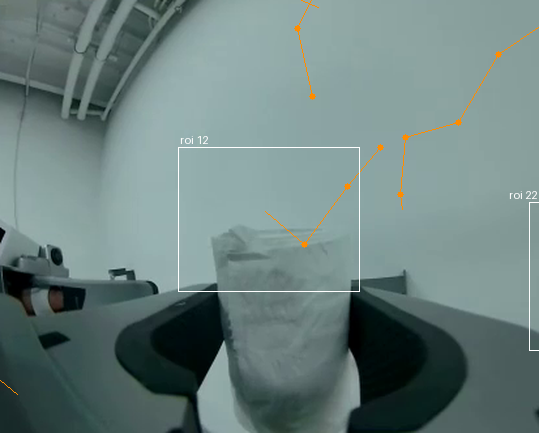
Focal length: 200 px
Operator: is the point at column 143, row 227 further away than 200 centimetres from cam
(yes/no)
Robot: No
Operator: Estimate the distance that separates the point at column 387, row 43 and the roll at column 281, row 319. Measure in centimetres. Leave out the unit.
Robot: 48
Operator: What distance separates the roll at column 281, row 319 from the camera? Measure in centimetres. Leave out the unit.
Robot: 7
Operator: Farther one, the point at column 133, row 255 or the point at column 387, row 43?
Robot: point at column 133, row 255
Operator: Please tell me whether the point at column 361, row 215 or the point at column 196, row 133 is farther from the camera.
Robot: point at column 196, row 133
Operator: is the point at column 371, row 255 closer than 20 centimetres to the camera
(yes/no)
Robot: No
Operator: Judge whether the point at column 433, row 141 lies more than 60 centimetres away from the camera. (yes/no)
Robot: No
